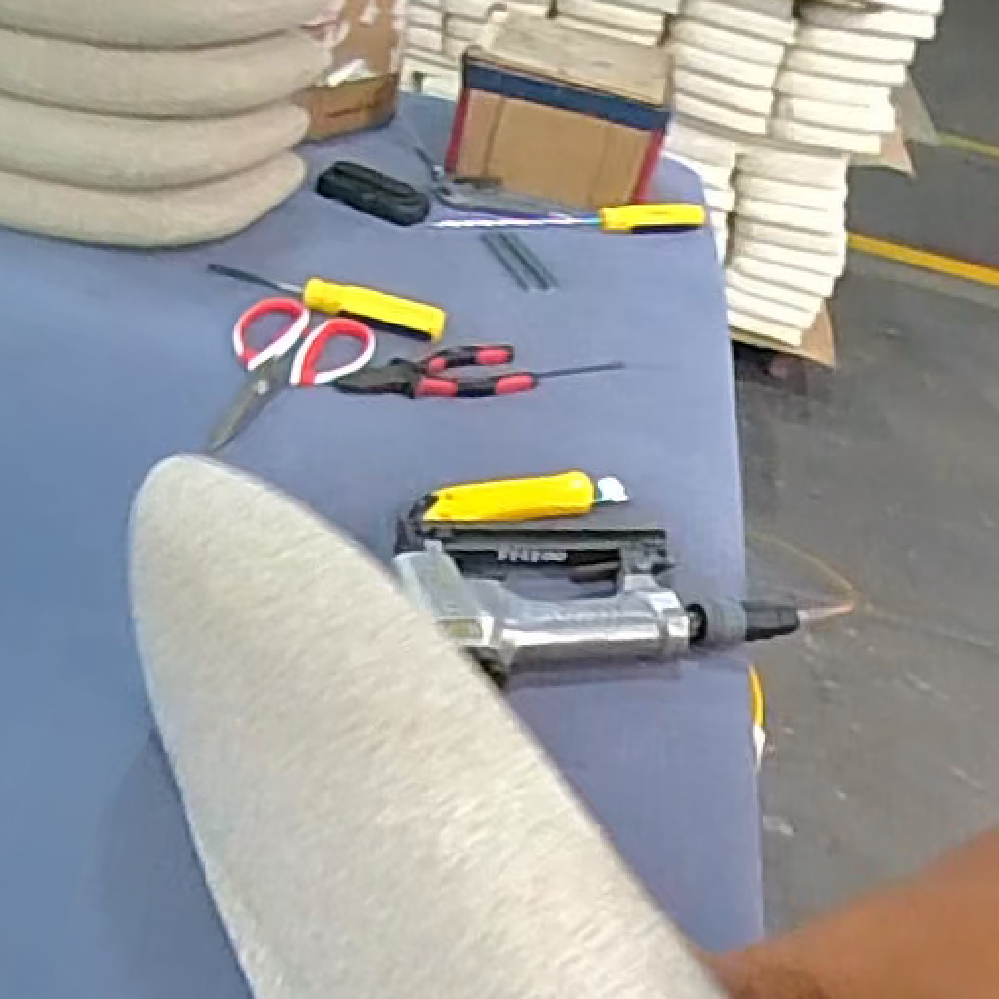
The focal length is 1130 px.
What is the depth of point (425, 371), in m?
0.84
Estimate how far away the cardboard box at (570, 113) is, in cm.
119.9
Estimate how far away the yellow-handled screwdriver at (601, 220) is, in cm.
113.9
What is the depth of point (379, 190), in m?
1.06
